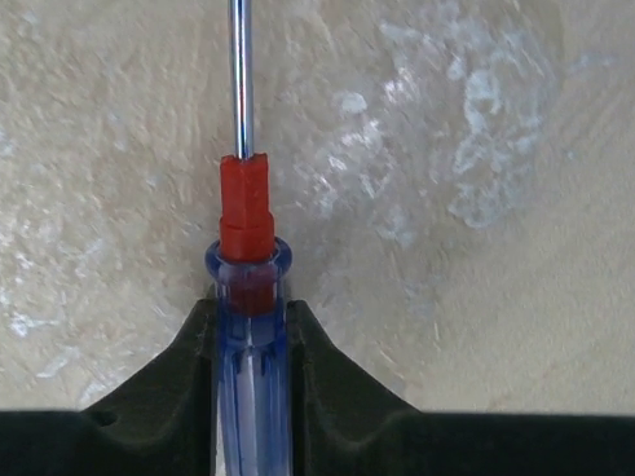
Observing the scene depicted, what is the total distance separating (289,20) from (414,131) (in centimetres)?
4.1

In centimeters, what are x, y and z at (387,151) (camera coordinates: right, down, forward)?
(1.7, -2.1, 14.3)

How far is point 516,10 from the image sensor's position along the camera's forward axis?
136 mm

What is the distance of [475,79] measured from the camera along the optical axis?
14.0 centimetres

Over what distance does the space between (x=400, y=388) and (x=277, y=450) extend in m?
0.05

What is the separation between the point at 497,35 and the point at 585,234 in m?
0.07

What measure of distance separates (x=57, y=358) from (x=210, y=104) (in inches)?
3.16

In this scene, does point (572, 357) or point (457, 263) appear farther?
point (572, 357)

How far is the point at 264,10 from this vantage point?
0.403 ft

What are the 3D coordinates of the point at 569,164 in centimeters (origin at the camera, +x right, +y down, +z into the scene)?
(6.6, -1.9, 15.6)

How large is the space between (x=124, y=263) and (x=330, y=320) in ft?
0.19

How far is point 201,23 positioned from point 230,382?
85 mm

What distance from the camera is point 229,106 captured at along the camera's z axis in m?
0.13

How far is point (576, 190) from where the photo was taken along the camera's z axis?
160 mm

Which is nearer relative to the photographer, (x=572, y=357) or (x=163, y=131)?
(x=163, y=131)

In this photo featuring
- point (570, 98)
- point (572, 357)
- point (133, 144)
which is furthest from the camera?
point (572, 357)

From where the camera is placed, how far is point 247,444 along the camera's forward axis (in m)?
0.15

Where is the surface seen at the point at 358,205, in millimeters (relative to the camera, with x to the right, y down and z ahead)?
(10, -8, 147)

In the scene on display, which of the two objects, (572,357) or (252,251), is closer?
(252,251)

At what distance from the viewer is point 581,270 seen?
0.17 meters

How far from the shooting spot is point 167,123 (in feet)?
0.42

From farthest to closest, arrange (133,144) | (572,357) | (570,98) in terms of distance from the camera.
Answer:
(572,357) → (570,98) → (133,144)

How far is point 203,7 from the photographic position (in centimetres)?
12.0
